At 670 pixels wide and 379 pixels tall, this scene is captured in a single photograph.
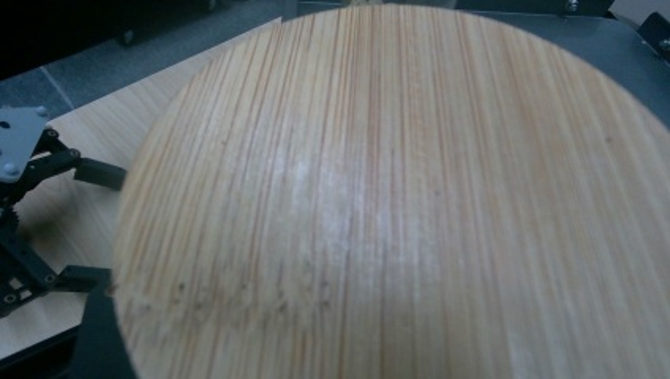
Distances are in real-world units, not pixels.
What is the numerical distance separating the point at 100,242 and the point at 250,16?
1.478 meters

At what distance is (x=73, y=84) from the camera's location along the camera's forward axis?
3.897 feet

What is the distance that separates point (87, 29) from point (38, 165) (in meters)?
1.313

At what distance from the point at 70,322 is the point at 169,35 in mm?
1432

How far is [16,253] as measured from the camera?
0.203 metres

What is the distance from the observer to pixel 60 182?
301 mm

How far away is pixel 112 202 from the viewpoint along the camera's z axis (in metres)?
0.291

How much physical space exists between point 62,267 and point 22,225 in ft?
0.192

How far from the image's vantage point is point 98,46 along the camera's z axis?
1321 mm

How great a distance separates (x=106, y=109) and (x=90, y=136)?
3.8 cm

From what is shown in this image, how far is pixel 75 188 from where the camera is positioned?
0.978 ft

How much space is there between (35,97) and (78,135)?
3.725 feet

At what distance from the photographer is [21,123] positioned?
0.191 m

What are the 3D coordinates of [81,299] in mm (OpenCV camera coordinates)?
(-182, 79, 245)

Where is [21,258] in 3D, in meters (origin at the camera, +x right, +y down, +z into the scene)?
(-0.187, 0.041, 0.203)

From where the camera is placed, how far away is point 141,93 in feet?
1.218

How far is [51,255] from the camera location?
0.859ft

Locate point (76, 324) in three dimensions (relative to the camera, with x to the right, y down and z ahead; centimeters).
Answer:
(-17.8, 9.4, 23.5)

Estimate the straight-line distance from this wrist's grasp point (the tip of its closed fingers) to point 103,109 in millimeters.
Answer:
359
